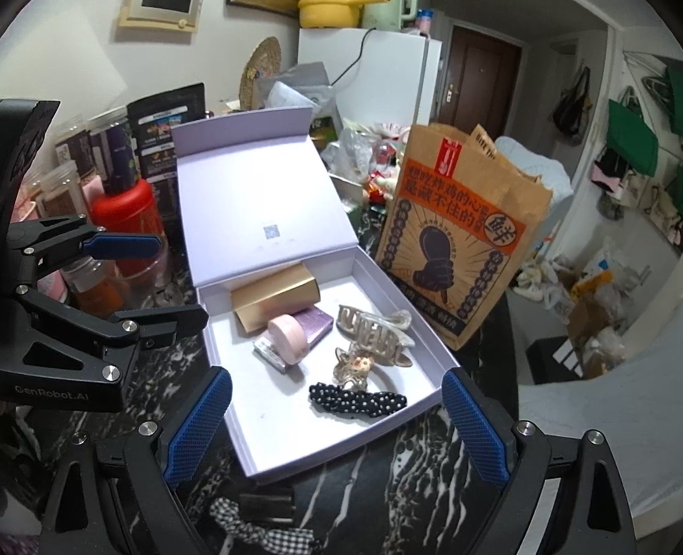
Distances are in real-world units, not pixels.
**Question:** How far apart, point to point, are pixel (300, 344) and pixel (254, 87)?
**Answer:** about 62.4 centimeters

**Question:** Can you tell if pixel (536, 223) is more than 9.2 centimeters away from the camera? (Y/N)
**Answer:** Y

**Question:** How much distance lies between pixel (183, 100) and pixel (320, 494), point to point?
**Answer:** about 53.1 centimeters

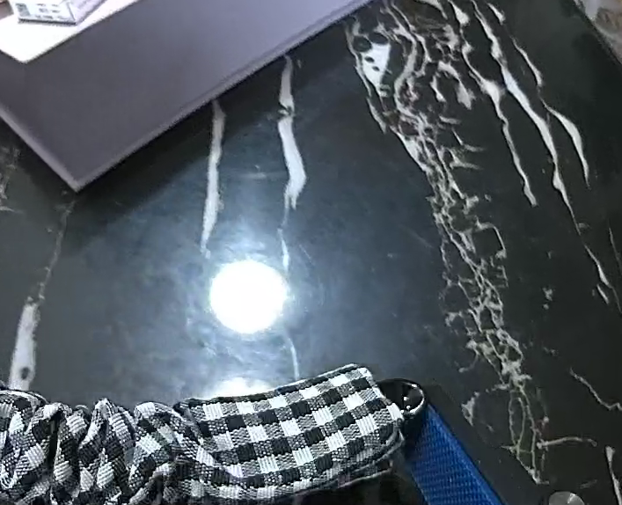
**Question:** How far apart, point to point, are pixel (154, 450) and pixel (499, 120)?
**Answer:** about 18.6 centimeters

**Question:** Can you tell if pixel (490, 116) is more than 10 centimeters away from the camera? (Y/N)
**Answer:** Y

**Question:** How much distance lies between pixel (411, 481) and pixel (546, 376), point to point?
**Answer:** about 5.1 centimeters

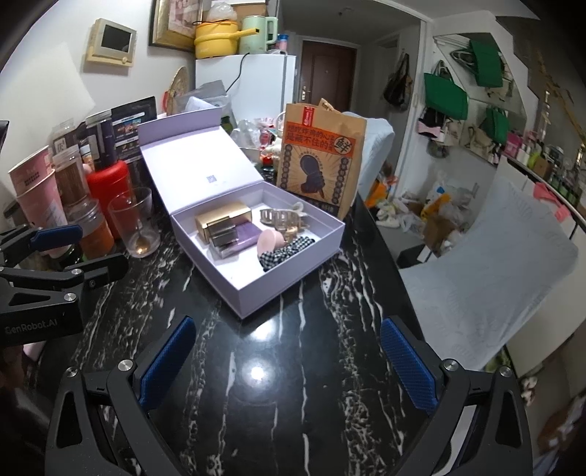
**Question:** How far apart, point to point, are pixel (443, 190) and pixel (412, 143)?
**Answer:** about 50.9 centimeters

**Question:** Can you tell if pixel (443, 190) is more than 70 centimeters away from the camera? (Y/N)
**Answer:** Y

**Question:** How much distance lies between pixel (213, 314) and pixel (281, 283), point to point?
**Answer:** about 10.5 centimeters

